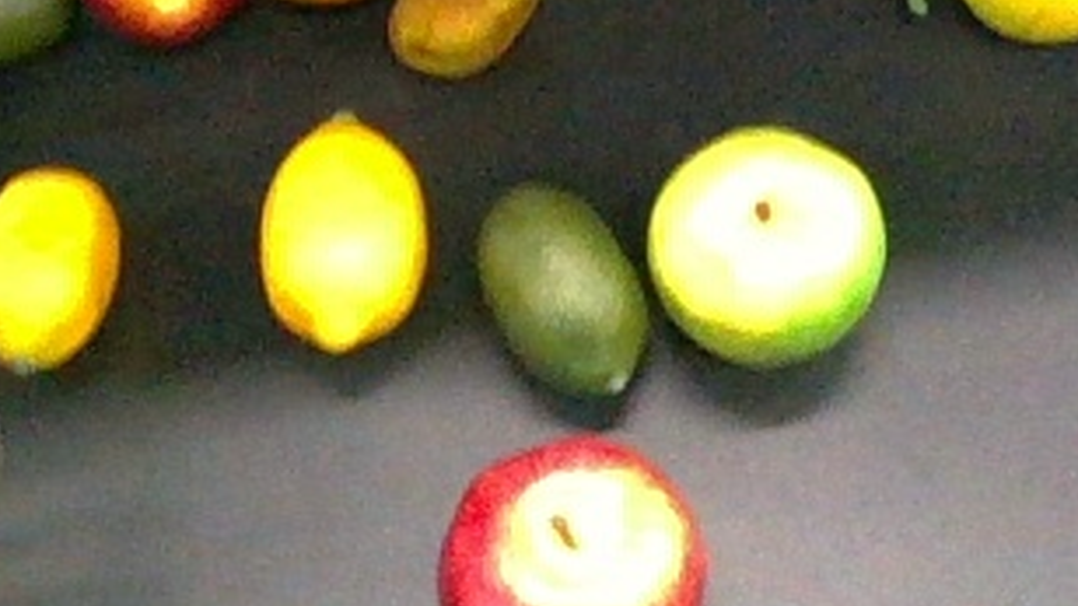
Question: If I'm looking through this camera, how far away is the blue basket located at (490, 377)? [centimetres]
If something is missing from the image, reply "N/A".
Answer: N/A

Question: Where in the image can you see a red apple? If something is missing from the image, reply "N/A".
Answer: (575, 572)

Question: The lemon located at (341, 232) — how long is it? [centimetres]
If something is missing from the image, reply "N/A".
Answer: 9.8 centimeters

